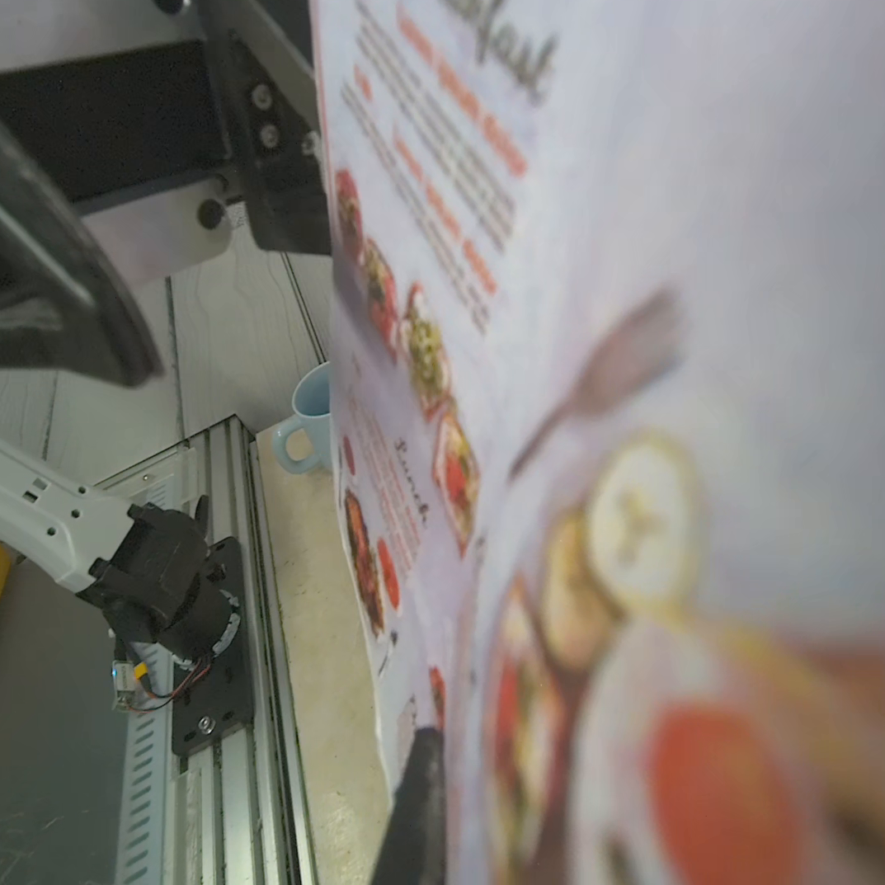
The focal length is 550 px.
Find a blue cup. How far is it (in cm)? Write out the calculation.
Pixel: (308, 402)
Opposite edges: (300, 380), (301, 473)
Apparent size = √((301 − 300)² + (473 − 380)²) = 93 px
True size ≈ 9.5 cm
Distance from the camera = focal length × true size ÷ apparent size = 550 × 9.5 ÷ 93 = 56.2 cm
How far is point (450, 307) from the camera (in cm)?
7.3
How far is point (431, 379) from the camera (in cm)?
8.7
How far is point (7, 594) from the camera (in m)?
0.630
